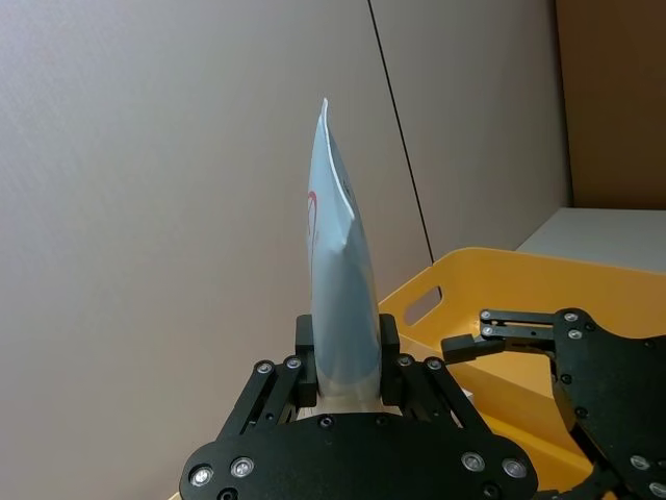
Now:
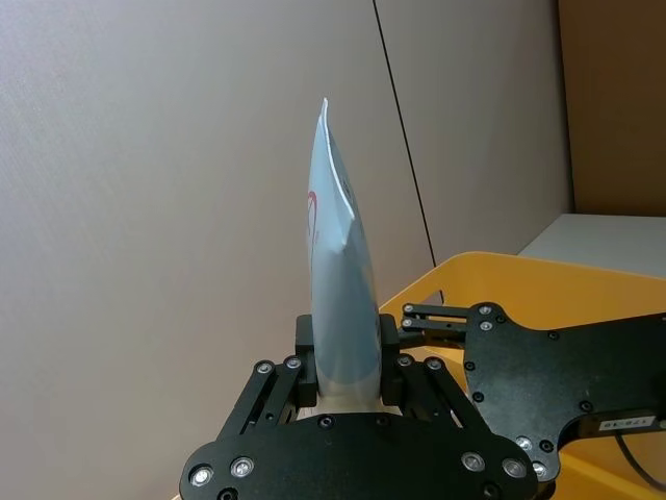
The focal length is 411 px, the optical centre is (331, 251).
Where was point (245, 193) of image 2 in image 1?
[242, 193]
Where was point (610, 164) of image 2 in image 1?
[608, 158]
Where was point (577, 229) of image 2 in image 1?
[575, 224]
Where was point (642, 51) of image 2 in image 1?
[639, 45]
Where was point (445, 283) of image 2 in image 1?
[444, 280]
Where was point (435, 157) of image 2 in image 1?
[432, 154]
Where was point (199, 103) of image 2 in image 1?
[195, 105]
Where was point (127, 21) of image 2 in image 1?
[122, 24]
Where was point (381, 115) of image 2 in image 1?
[377, 113]
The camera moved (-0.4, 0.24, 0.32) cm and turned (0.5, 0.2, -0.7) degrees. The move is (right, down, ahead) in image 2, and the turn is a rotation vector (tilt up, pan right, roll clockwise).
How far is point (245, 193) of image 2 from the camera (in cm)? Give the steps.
Match in image 1: (242, 193)
Lens distortion: small
Corrected for the turn = (242, 193) rotated by (-0.5, -0.2, 0.7) degrees = (241, 196)
Shift in x = 241 - 245 = -4 px, too small to triangulate
Depth by eye ~ 41.3 cm
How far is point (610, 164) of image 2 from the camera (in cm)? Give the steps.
Match in image 1: (608, 158)
Lens distortion: small
Corrected for the turn = (608, 158) rotated by (-0.5, -0.2, 0.7) degrees = (606, 165)
Shift in x = 606 - 610 = -4 px, too small to triangulate
Depth by eye ~ 77.6 cm
